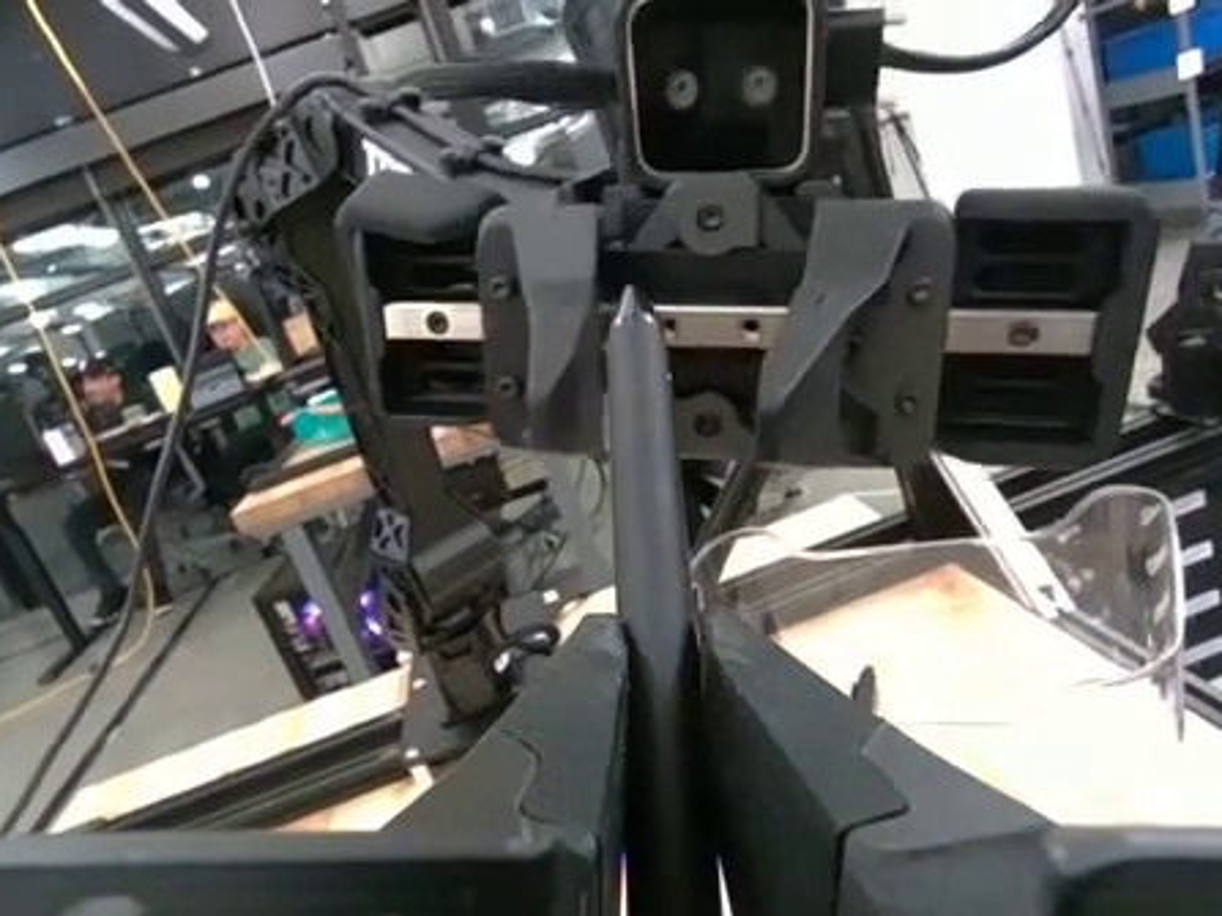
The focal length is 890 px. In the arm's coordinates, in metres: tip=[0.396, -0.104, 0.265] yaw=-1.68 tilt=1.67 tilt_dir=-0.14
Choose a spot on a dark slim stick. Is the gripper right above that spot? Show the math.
Dark slim stick: pixel (632, 520)
Where the gripper would land: (656, 655)
Error right in the picture ≈ 0.003 m
Error up in the picture ≈ 0.004 m
Picture right, in the arm's axes = (cos(yaw), sin(yaw)) = (cos(-1.68), sin(-1.68)) = (-0.109, -0.994)
Picture up, in the arm's axes = (-sin(yaw), cos(yaw)) = (0.994, -0.109)
Move = error right × picture right + error up × picture up = 0.003 × (-0.109, -0.994) + 0.004 × (0.994, -0.109) = (0.004, -0.003) m
Goal = tip + move = (0.396, -0.104) + (0.004, -0.003) = (0.400, -0.107) m
Distance to move = √(0.004² + (-0.003)²) = 0.005 m
Lined up (within 0.02 m)? 0.005 < 0.02, so yes
